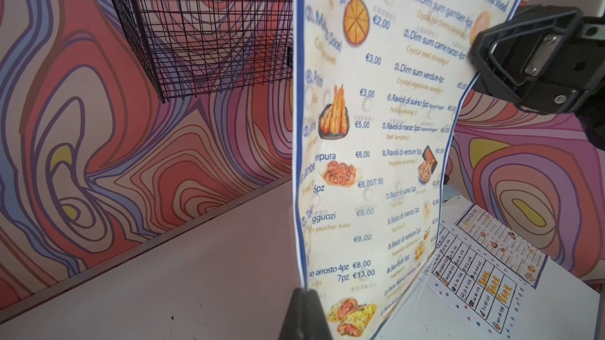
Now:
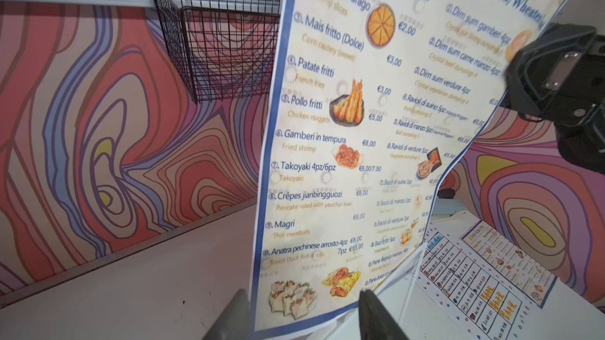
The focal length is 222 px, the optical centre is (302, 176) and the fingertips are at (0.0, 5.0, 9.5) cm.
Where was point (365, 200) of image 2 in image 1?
[371, 219]
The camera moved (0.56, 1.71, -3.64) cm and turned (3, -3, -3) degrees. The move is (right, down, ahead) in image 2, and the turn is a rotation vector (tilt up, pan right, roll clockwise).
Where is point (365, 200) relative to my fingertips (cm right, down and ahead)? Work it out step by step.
In image 1: (371, 219)
Lens distortion: small
With the camera's turn undone = (371, 219) rotated by (-3, 3, 3) degrees = (382, 236)
Shift in y = 236 − 200 = 36 px
Pixels from centre = 236 − 176 = 60 px
Depth = (focal length × move down − pixels from centre × move ahead) ÷ shift = (222 × 1.71 − 60 × (-3.64)) ÷ 36 = (379.62 − (-218.4)) ÷ 36 = 598.02 ÷ 36 = 16.6 cm
Right of the camera ≈ 4.7 cm
Down from the camera ≈ 1.6 cm
Offset = (right, down, depth) − fingertips = (4.7, 1.6, 16.6) − (0.0, 5.0, 9.5) = (4.7, -3.4, 7.1) cm
Would the fingertips close on that exact spot? no
